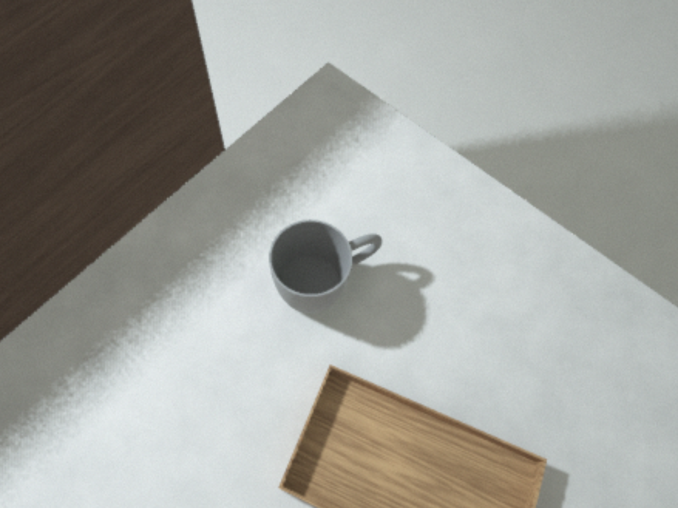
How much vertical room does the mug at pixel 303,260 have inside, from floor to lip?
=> Around 7.2 centimetres.
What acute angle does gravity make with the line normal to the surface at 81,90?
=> Around 90°.
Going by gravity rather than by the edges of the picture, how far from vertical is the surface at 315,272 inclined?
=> Around 90°.
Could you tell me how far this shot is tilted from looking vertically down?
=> Around 24°.
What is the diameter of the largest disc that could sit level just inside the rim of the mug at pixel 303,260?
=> Around 7.7 centimetres.
